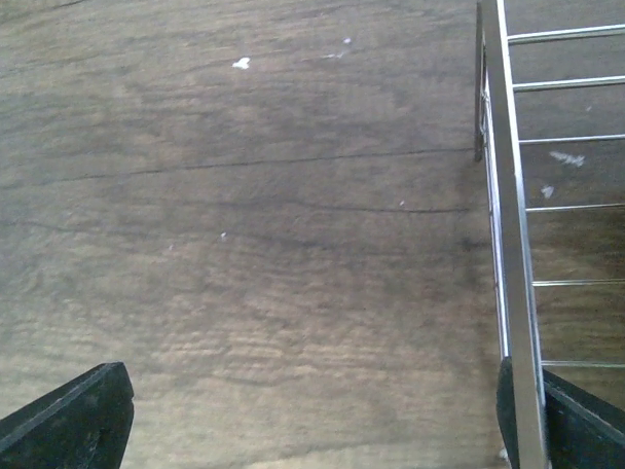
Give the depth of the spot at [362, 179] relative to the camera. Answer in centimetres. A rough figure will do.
21 centimetres

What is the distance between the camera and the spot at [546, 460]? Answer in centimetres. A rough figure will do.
7 centimetres

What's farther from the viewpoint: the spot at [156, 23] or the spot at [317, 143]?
the spot at [156, 23]

